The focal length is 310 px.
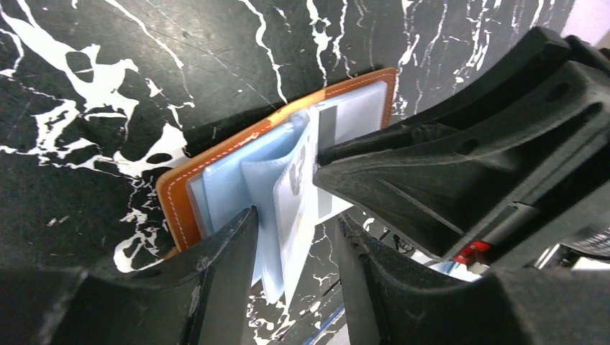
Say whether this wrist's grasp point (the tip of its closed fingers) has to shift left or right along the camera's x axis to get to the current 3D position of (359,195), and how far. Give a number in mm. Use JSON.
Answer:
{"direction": "right", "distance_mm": 35}

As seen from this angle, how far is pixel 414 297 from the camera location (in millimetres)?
47

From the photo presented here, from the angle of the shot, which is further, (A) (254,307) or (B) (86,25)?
(A) (254,307)

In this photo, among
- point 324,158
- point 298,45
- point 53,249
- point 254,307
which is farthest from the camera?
point 254,307

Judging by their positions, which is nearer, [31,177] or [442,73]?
[31,177]

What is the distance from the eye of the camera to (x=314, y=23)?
0.471ft

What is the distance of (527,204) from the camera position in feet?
0.410

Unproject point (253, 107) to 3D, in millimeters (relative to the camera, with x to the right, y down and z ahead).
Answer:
(-21, -32, 145)

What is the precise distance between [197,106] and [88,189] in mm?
51

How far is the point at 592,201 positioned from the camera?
10.9 centimetres

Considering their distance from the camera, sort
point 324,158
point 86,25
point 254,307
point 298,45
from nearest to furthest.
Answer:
1. point 86,25
2. point 298,45
3. point 324,158
4. point 254,307

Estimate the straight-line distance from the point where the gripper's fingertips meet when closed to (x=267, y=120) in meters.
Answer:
0.046

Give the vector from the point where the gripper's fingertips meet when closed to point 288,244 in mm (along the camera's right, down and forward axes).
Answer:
(-3, 17, 6)

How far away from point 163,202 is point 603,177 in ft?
0.549

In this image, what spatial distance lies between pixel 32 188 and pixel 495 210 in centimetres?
17.3

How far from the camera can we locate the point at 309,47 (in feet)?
0.488

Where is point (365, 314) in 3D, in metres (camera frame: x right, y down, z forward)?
(0.017, 0.036, 0.080)

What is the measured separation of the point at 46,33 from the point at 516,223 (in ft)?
0.595

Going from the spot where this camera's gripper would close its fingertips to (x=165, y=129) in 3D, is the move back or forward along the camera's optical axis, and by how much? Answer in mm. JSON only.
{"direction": "back", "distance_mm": 27}

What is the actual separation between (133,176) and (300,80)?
0.088 metres

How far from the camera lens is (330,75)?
0.167 metres

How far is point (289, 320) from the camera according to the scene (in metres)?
0.296

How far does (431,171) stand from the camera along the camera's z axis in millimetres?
144

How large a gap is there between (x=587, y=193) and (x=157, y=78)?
160 mm

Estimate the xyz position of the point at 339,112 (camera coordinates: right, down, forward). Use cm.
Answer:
(2.3, -3.5, 17.4)

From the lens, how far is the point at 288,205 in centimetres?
14.7
